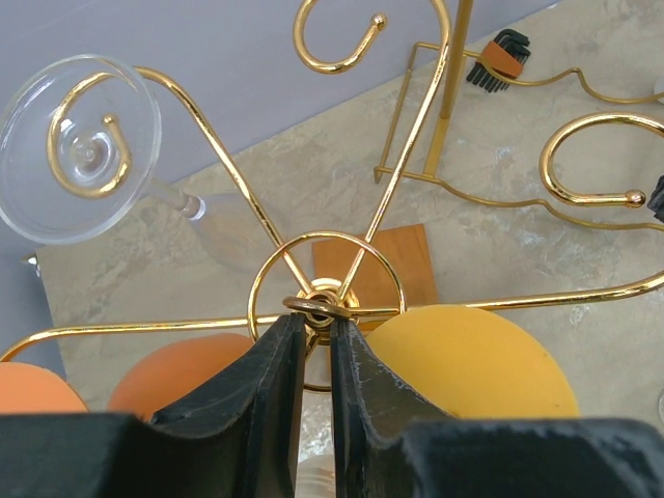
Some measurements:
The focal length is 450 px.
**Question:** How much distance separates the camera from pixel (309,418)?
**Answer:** 461 mm.

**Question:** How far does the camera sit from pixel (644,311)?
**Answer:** 434 mm.

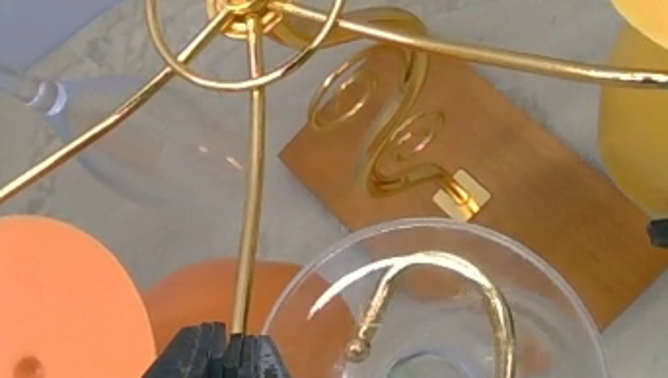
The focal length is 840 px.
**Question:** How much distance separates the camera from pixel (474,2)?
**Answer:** 545 mm.

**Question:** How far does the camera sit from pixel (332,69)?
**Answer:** 563 mm.

